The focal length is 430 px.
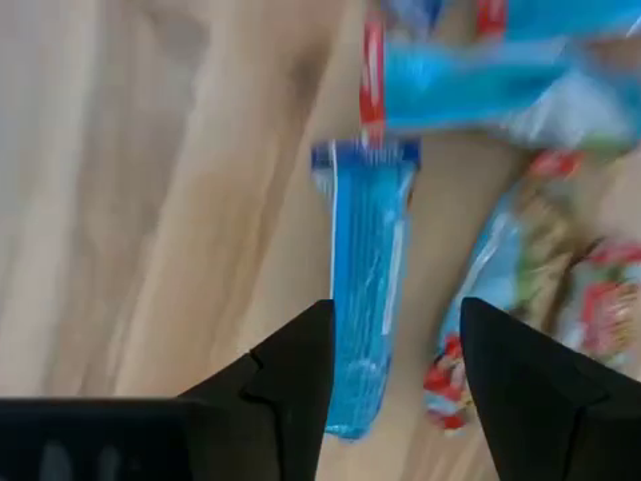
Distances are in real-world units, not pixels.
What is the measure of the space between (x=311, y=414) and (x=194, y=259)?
0.384 feet

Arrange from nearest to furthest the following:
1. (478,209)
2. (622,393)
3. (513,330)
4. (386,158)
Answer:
(622,393), (513,330), (386,158), (478,209)

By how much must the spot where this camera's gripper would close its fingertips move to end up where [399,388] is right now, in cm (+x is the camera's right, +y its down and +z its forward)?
(1.7, 4.9, 9.1)

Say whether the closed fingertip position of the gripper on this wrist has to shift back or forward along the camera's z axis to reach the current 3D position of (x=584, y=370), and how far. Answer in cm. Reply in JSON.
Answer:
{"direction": "back", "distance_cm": 4.4}

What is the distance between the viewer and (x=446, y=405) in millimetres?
200

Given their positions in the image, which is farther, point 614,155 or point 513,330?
point 614,155

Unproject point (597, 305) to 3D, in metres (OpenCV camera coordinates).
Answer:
(0.121, 0.028, 0.177)

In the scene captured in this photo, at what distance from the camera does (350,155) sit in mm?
159

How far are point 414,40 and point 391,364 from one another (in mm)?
137

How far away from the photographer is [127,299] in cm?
18.6

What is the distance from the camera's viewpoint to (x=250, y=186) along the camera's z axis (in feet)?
0.57

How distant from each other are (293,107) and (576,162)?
4.62 inches

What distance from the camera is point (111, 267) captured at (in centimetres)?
18.2

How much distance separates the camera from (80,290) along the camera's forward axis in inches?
7.25

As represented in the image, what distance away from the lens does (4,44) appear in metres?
0.16

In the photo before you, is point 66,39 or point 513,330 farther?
point 66,39

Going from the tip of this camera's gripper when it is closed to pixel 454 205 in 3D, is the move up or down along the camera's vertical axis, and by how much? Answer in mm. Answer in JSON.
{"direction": "up", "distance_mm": 35}

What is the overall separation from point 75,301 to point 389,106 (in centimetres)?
14.7

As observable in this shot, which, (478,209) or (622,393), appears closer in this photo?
(622,393)

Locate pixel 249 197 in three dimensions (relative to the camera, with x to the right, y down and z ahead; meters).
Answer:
(-0.028, -0.017, 0.176)

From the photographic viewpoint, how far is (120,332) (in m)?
0.19

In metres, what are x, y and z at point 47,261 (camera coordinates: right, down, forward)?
(-0.107, 0.008, 0.181)

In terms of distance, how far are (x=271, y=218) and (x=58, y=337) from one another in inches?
4.03

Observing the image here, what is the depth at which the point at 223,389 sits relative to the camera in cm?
6.4

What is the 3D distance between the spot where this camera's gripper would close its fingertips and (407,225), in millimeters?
78

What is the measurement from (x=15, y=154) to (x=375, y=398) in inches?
6.57

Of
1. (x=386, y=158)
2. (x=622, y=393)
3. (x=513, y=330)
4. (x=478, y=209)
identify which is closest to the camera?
(x=622, y=393)
